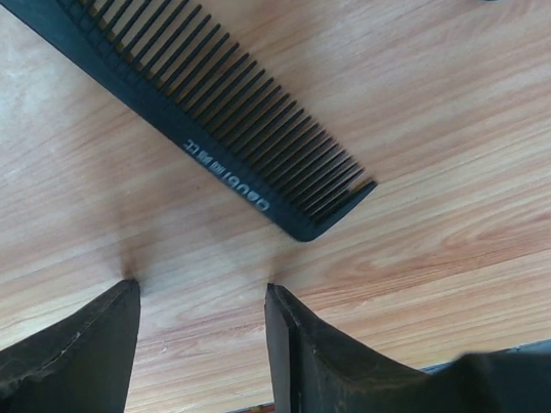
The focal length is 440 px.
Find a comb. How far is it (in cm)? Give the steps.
Pixel: (141, 39)
Edge pixels: (153, 125), (227, 34)
Span in pixels = sqrt((227 - 153)^2 + (125 - 34)^2) = 117 px
Physical span ≈ 2.7 cm
Distance = focal length * physical span / span in pixels = 440 * 2.7 / 117 = 10.2 cm
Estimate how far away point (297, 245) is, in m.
0.14
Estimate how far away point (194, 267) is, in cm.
14.4
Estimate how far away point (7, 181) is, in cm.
12.0
